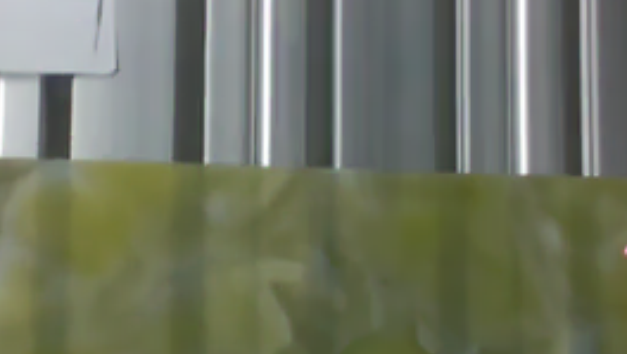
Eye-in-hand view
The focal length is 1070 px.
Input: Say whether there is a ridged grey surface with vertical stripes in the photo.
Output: Yes, a ridged grey surface with vertical stripes is in the photo.
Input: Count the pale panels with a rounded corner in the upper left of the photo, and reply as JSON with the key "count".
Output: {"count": 1}
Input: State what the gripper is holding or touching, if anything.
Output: No gripper can be clearly made out in the photo, so nothing can be seen being held or touched.
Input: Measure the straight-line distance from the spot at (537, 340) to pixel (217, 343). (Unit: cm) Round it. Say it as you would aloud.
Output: Ten centimetres
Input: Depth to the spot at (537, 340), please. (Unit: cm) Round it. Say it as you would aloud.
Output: Thirty-three centimetres
